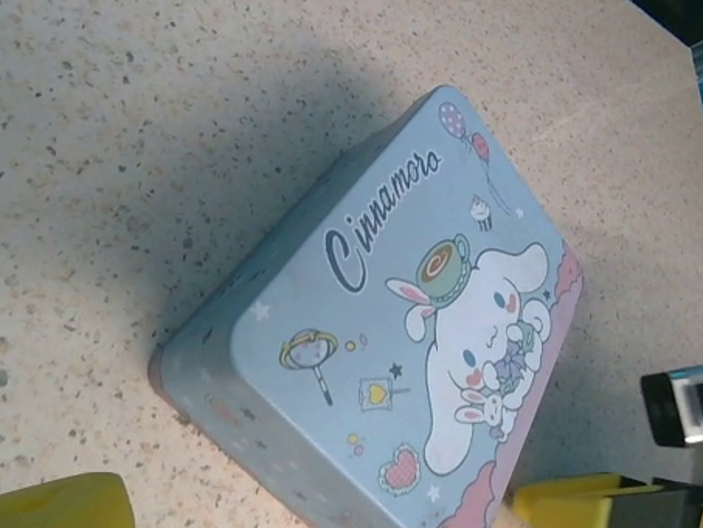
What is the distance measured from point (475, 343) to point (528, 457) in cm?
15.4

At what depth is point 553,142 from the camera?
0.469 meters

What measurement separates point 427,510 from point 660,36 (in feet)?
2.192

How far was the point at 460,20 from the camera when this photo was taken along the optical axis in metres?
0.431

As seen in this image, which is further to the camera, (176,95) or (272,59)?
(272,59)

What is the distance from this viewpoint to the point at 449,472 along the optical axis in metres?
0.219

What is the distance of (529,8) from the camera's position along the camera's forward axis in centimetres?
49.8

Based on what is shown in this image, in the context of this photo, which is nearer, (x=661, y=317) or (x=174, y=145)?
(x=174, y=145)

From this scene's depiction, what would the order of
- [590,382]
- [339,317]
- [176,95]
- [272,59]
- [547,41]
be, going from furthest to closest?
[547,41] > [590,382] > [272,59] > [176,95] > [339,317]

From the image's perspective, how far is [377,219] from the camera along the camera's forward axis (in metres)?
0.228

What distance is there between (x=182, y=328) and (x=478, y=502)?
0.446ft

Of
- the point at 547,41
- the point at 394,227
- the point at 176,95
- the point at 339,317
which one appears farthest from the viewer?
the point at 547,41

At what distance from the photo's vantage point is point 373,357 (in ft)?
0.693

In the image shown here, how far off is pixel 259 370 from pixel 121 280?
89mm

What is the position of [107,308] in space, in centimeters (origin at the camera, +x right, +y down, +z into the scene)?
(-9.2, 1.7, 23.8)

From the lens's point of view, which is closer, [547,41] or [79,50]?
[79,50]

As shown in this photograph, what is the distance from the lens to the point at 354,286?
21.4cm

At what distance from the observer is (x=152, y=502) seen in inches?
8.99

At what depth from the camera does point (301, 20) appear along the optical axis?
0.337 meters

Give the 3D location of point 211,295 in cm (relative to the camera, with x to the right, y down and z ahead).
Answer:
(-5.8, 1.4, 26.0)

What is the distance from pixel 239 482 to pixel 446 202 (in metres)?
0.144

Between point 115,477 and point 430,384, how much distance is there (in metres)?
0.147

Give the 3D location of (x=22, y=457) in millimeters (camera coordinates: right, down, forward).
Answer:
(-110, 65, 209)
